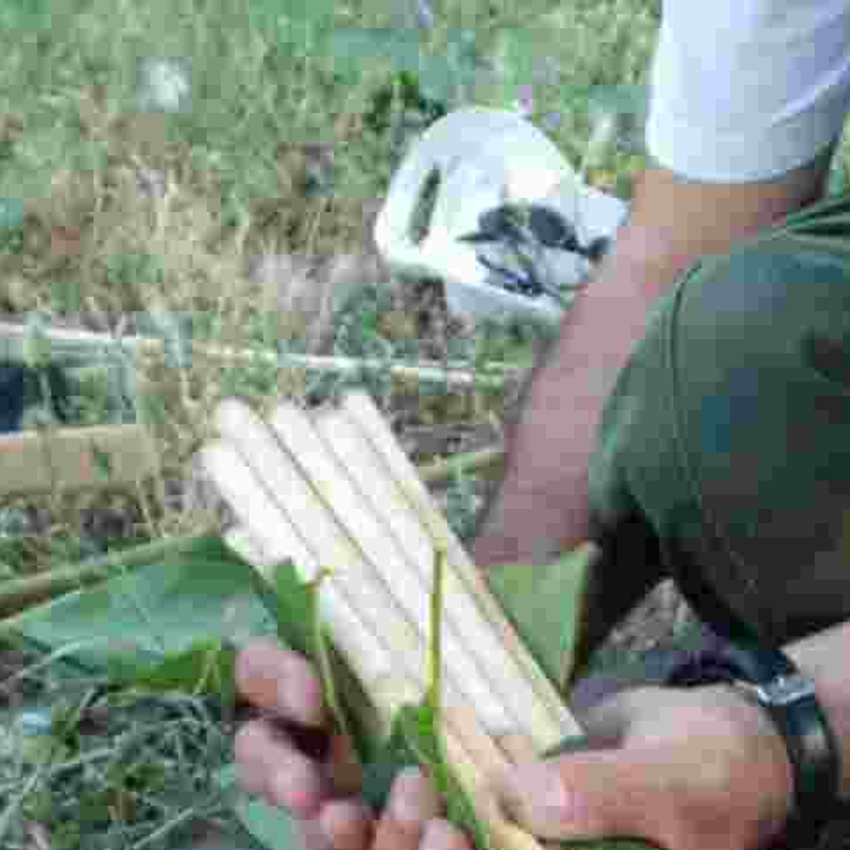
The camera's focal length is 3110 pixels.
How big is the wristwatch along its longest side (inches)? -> Estimated 2.3 inches.
